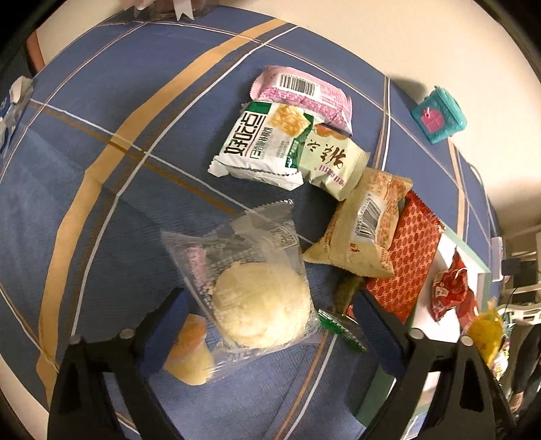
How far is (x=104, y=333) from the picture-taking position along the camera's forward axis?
0.102 metres

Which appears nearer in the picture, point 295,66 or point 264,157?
point 264,157

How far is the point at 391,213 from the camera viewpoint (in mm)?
139

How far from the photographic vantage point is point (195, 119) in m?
0.152

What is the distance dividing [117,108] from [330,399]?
0.335m

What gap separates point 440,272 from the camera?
0.651ft

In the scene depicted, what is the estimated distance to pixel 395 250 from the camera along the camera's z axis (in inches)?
5.44

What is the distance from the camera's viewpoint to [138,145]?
134 mm

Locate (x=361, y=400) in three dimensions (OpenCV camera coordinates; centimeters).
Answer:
(9.1, 16.8, 14.2)

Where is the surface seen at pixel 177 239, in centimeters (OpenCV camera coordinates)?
(-6.1, 0.4, 12.9)

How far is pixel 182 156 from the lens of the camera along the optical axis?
0.143m

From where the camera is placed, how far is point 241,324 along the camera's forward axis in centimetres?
9.3

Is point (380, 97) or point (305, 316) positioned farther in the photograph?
point (380, 97)

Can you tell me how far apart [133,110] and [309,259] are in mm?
205

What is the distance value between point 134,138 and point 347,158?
175 millimetres

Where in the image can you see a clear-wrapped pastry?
(260, 305)

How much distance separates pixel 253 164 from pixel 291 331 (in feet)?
0.329

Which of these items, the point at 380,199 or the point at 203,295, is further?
the point at 380,199
